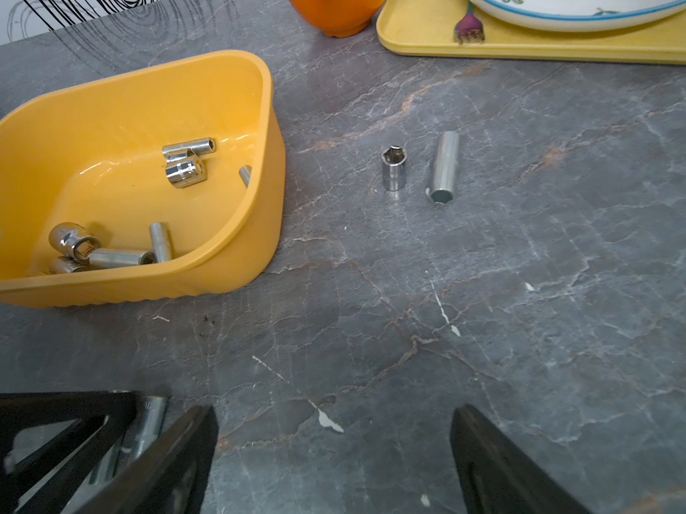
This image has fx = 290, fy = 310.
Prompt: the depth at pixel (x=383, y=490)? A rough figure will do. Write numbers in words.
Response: Fourteen centimetres.

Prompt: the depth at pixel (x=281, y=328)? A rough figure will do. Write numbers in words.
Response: Eighteen centimetres.

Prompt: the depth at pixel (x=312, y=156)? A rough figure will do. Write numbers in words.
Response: Twenty-four centimetres.

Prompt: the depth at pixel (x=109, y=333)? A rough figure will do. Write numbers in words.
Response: Twenty centimetres.

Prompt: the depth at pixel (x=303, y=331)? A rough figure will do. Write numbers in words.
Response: Eighteen centimetres.

